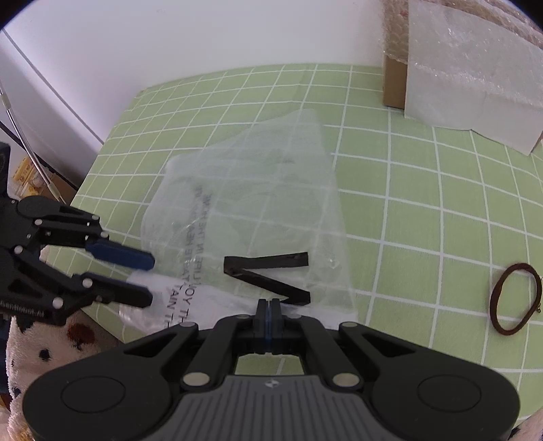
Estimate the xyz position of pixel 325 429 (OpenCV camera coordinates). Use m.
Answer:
(0.010, 0.038, 0.039)

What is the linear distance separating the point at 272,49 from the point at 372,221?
0.245 metres

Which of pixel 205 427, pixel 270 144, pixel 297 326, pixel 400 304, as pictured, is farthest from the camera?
pixel 270 144

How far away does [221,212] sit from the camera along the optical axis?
0.216 metres

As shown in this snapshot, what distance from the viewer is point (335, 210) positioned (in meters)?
0.194

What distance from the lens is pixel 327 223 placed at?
0.193 meters

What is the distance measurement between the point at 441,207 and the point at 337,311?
12.1 cm

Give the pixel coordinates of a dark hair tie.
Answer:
(516, 299)

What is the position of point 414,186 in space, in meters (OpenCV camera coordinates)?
(0.116, -0.044, 0.185)

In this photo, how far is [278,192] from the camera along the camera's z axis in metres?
0.209

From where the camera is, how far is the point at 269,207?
0.207 meters

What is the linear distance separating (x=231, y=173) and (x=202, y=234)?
62 millimetres

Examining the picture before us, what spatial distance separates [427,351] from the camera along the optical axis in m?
0.062

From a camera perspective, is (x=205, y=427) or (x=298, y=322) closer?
(x=205, y=427)

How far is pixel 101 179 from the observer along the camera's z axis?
0.276 m

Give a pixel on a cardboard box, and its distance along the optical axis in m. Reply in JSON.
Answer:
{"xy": [393, 84], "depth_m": 0.185}

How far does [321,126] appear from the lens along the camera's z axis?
0.219 meters

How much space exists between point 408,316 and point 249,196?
16.0 cm

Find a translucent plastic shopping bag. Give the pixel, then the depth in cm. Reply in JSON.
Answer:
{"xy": [271, 189], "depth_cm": 21.1}

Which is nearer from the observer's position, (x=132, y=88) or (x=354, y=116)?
(x=354, y=116)
